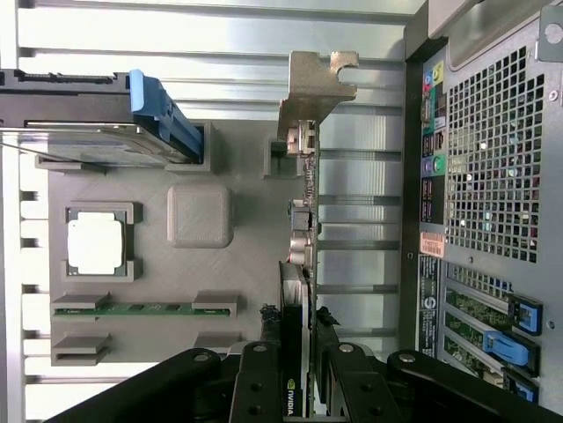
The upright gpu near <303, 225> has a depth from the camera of 0.15 m.
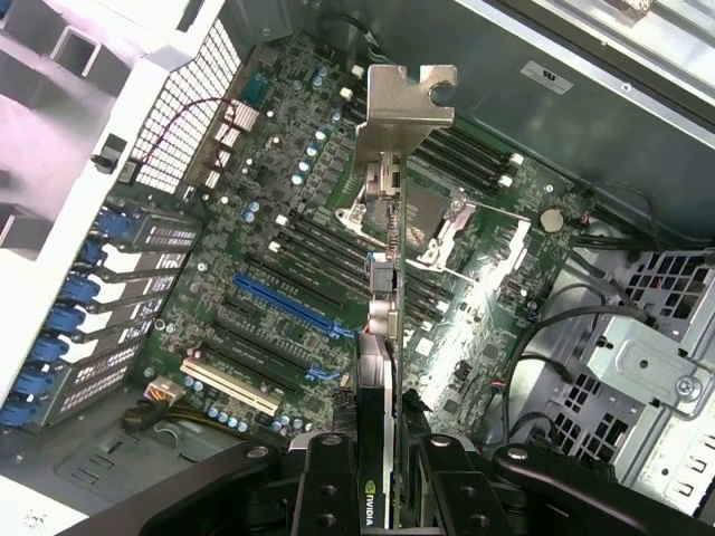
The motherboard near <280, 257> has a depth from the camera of 0.37 m.
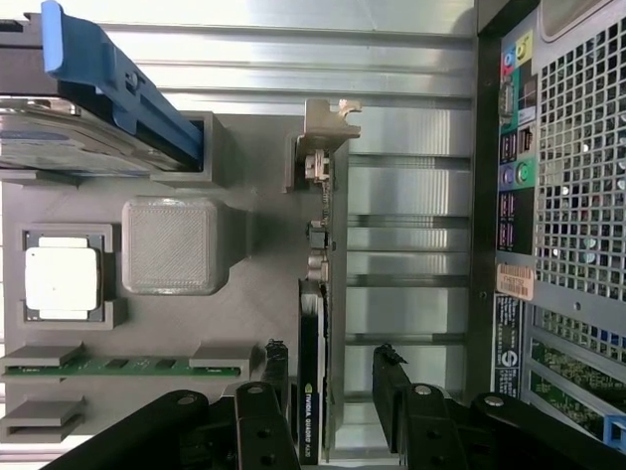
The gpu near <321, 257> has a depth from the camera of 0.18 m.
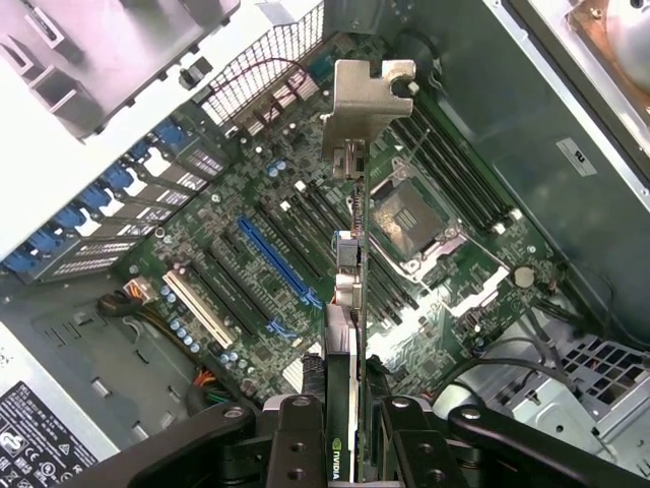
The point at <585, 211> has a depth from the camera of 0.30 m.
